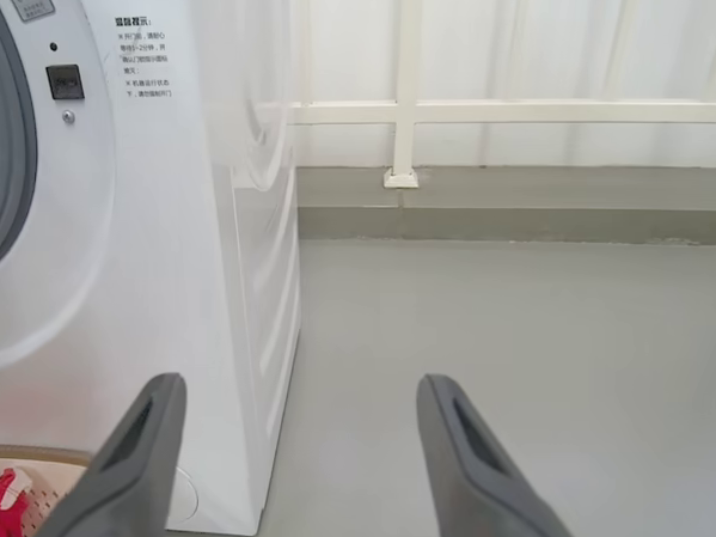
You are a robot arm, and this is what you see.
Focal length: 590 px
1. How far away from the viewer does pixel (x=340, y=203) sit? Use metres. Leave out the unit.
1.321
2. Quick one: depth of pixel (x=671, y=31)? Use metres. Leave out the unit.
1.376
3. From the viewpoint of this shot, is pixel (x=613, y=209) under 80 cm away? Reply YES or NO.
NO
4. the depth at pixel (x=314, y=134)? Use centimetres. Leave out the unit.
144.6
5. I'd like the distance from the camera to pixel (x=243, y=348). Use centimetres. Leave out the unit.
50.7
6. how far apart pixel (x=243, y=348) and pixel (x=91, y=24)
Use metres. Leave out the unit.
0.271
